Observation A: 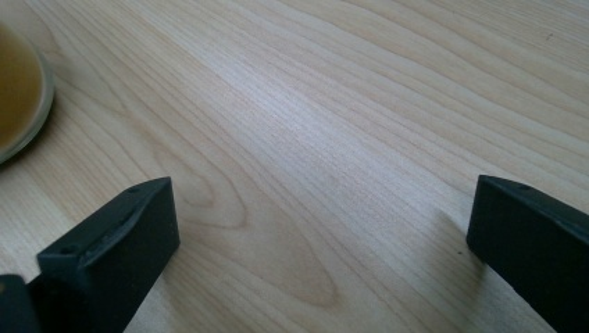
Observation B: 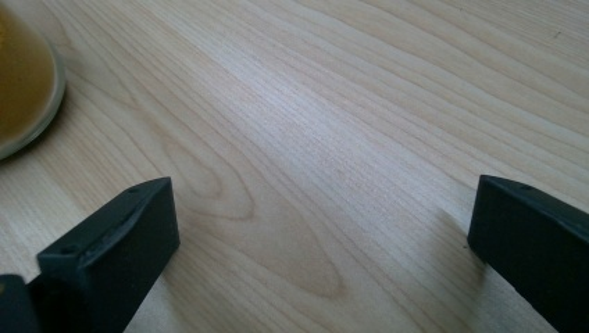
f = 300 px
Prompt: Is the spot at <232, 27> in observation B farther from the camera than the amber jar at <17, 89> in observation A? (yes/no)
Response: Yes.

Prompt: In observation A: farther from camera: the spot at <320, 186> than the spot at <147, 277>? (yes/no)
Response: Yes.

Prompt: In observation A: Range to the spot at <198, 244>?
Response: 4.8 in.

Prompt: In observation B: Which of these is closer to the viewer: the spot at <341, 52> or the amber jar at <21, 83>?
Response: The amber jar at <21, 83>.

